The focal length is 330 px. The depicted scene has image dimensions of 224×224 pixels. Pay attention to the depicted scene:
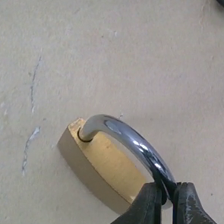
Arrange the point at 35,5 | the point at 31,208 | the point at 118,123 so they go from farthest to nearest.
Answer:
1. the point at 35,5
2. the point at 31,208
3. the point at 118,123

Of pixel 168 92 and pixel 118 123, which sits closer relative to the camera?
pixel 118 123

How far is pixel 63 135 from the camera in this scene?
0.21 metres

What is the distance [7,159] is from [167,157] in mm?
102

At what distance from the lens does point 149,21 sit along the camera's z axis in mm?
246

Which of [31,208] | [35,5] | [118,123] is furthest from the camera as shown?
[35,5]

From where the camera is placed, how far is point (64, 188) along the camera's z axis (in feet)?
0.71

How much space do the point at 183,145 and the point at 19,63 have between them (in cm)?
12.2

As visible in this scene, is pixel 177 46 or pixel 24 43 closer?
pixel 24 43

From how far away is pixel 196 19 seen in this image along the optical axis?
25.4 centimetres

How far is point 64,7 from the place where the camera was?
0.24 metres

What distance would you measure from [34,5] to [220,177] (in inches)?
6.91

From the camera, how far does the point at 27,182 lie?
21.3cm

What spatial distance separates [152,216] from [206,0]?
21.0 cm

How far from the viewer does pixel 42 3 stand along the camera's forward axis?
233 mm

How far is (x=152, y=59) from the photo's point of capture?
24.2 cm

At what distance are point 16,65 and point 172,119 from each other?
108 mm

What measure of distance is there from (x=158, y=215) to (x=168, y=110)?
0.14m

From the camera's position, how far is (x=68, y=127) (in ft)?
0.67

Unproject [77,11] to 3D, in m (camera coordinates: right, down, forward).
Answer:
(-0.022, -0.067, 0.237)

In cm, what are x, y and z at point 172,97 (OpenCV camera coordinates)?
(4.5, -1.1, 24.0)

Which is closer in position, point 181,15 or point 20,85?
point 20,85

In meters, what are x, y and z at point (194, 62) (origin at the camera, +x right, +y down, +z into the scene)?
(0.064, -0.038, 0.248)
